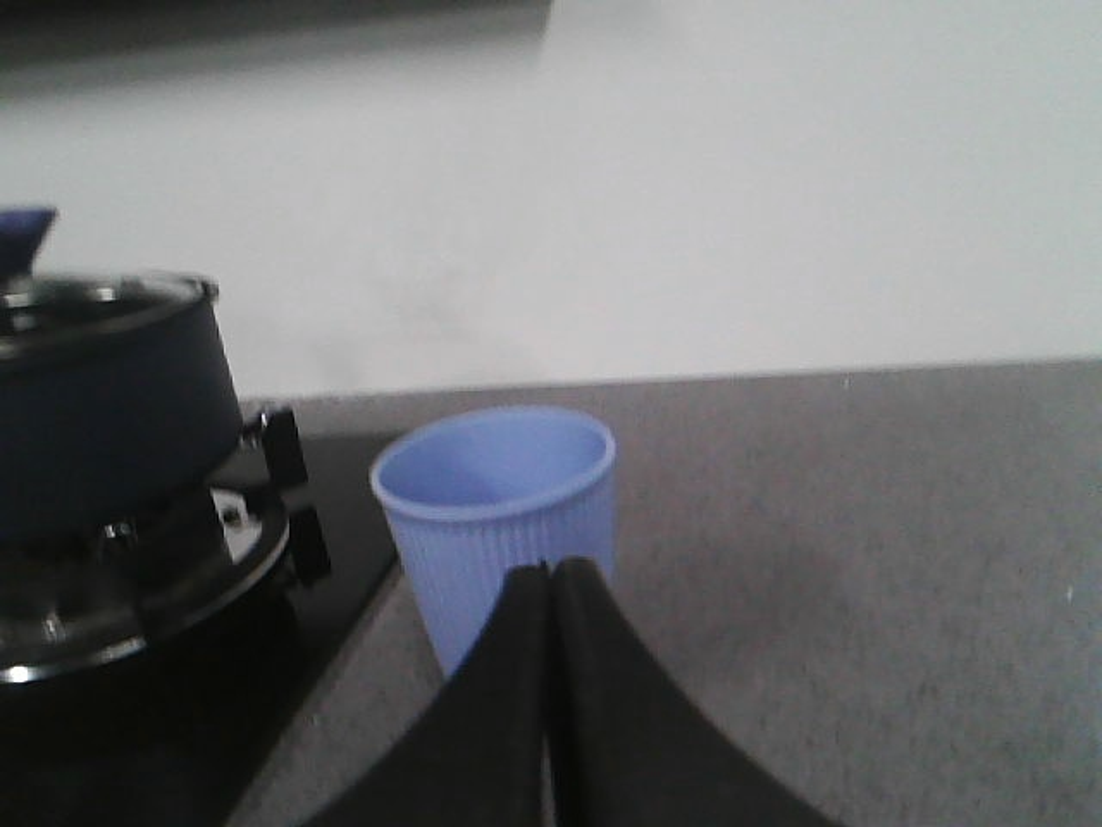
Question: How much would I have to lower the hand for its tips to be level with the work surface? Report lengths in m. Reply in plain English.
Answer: The drop is 0.150 m.

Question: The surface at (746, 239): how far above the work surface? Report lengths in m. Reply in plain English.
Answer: Its height is 0.100 m.

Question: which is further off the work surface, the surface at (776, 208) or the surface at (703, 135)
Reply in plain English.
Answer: It's the surface at (703, 135).

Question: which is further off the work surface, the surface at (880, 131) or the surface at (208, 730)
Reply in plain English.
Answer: The surface at (880, 131) is higher.

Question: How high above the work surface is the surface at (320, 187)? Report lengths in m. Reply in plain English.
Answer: Its height is 0.160 m.

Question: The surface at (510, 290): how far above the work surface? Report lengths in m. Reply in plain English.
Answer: It's 0.075 m up.

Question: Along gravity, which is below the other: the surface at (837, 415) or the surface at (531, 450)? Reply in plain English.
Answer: It's the surface at (837, 415).

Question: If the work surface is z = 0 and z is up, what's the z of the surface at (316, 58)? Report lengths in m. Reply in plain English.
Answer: It's 0.246 m up.

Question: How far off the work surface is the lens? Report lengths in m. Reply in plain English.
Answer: The camera is at 0.222 m.

